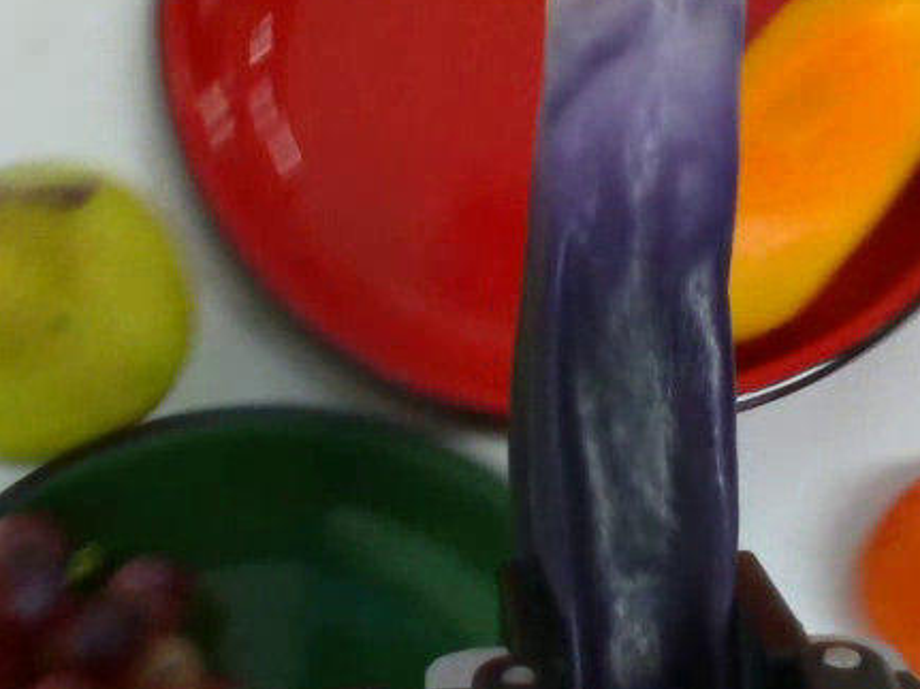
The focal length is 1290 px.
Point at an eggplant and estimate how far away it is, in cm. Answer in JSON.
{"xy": [628, 461], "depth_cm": 16.8}
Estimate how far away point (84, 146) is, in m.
0.38
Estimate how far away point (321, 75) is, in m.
0.37
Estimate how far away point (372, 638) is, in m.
0.35
